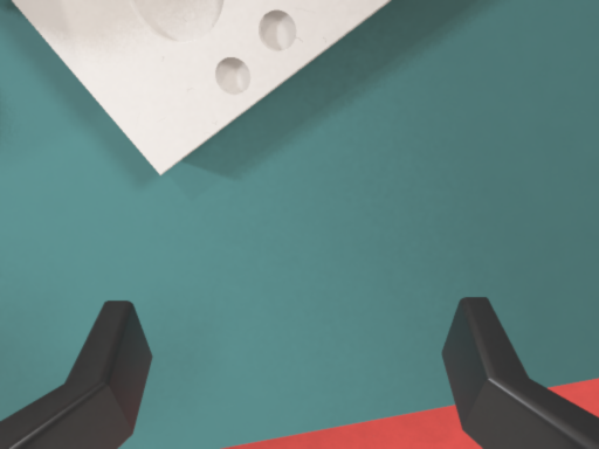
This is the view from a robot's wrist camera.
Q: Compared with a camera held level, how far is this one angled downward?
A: 61 deg
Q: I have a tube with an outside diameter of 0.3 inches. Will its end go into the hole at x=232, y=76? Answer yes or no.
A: Yes
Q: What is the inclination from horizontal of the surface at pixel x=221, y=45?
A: 0 deg
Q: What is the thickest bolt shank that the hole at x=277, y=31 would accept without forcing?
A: 0.5 inches
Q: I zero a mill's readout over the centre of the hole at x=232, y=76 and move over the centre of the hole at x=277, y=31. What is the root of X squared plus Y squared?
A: 0.9 inches
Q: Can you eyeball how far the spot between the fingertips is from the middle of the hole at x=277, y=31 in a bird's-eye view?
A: 2.2 inches
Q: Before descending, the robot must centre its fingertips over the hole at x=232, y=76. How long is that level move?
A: 2.1 inches
